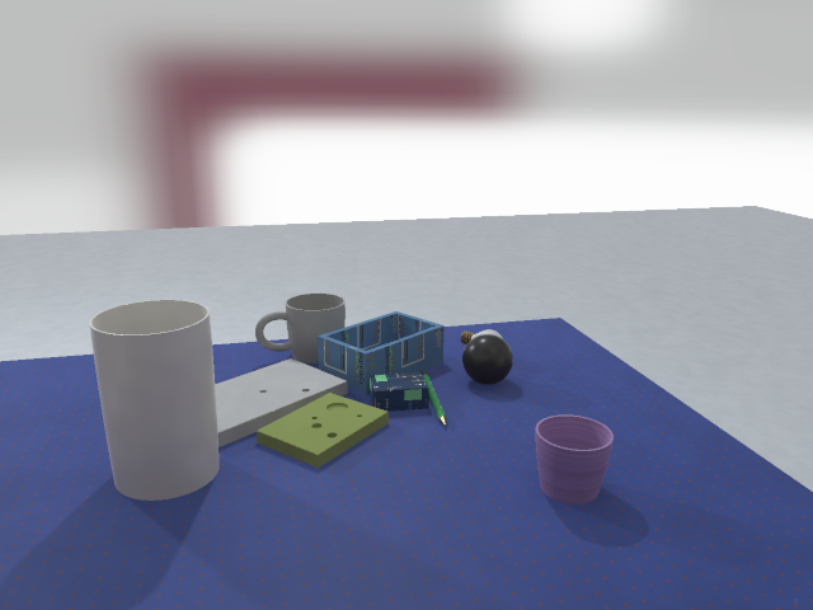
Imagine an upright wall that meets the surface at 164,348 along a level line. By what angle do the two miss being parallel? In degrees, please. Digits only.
0
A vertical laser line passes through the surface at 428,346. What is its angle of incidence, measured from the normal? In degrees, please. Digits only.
90
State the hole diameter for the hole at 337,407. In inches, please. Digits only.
0.9
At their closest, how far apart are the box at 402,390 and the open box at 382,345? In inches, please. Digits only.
0.2
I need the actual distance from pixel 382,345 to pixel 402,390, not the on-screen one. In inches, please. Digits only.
2.9
